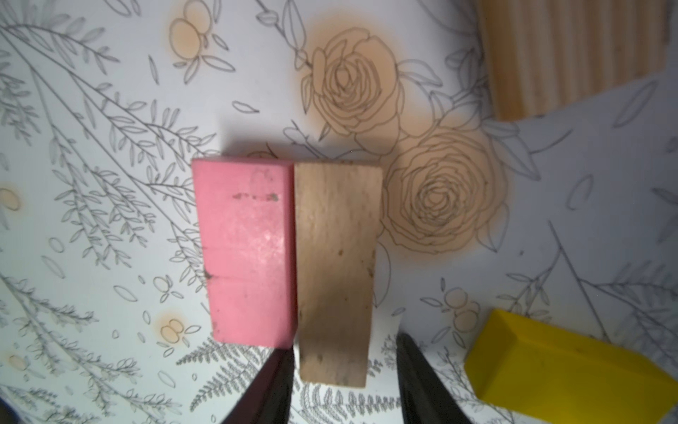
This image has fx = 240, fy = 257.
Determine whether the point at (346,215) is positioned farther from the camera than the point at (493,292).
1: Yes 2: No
2
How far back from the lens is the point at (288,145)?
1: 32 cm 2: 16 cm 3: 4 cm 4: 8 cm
4
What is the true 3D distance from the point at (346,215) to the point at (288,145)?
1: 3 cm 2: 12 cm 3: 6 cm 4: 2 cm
1
